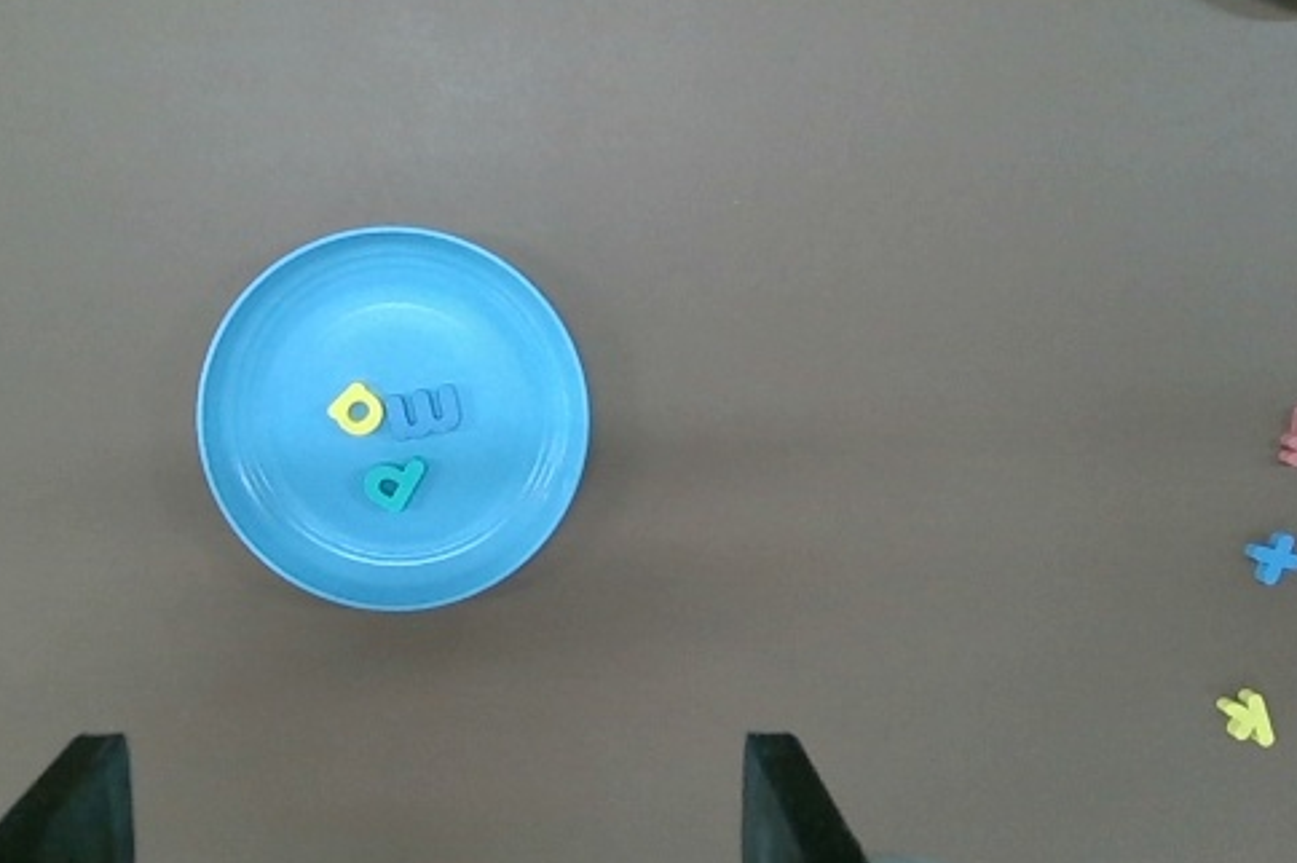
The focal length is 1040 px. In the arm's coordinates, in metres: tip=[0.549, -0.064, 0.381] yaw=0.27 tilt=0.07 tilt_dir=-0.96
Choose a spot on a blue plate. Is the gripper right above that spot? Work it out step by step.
Blue plate: at (405, 312)
Going straight down, the gripper lands at: (469, 370)
Offset right in the picture ≈ -0.032 m
Offset up in the picture ≈ 0.031 m
Picture right, in the arm's axes = (cos(yaw), sin(yaw)) = (cos(0.27), sin(0.27)) = (0.964, 0.267)
Picture up, in the arm's axes = (-sin(yaw), cos(yaw)) = (-0.267, 0.964)
Move = offset right × picture right + offset up × picture up = -0.032 × (0.964, 0.267) + 0.031 × (-0.267, 0.964) = (-0.039, 0.021) m
New position = tip + move = (0.549, -0.064) + (-0.039, 0.021) = (0.510, -0.043) m
Length of the move = √((-0.039)² + 0.021²) = 0.044 m
Lined up (within 0.02 m)? 0.044 ≥ 0.02, so no
